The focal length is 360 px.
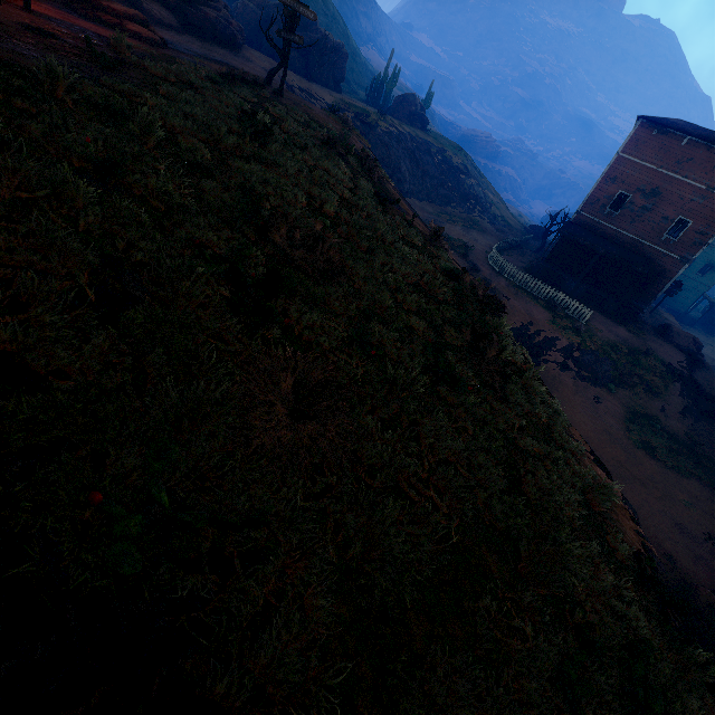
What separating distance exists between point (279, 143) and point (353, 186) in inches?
92.1

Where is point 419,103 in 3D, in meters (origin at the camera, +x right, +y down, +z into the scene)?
(7.71, -31.61, 44.47)

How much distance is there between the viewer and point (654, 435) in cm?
1889

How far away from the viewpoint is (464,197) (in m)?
40.2

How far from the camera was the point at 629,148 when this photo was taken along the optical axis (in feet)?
78.5

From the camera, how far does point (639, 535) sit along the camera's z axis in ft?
19.5

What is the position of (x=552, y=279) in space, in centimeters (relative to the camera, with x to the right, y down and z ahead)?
(1486, -592, 2725)

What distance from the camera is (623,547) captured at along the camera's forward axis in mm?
5090

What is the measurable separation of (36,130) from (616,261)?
3218 cm

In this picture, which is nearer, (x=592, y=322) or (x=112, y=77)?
(x=112, y=77)

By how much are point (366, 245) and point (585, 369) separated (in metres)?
19.2

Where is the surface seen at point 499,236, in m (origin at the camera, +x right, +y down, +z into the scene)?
(15.19, -12.93, 38.12)

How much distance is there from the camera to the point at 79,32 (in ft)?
29.5

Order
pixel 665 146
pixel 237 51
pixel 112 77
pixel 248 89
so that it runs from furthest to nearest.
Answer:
pixel 237 51 > pixel 665 146 > pixel 248 89 > pixel 112 77

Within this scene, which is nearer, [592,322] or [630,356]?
[630,356]

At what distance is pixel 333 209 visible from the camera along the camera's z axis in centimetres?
749

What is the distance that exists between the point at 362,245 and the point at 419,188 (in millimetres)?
34665

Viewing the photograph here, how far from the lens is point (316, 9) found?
52875 mm

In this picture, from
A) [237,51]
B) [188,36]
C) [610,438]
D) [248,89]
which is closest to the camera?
[248,89]

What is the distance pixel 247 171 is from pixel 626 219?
2899 cm

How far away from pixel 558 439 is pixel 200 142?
790 cm

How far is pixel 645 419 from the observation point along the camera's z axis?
19875 millimetres

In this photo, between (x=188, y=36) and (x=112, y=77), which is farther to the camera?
(x=188, y=36)
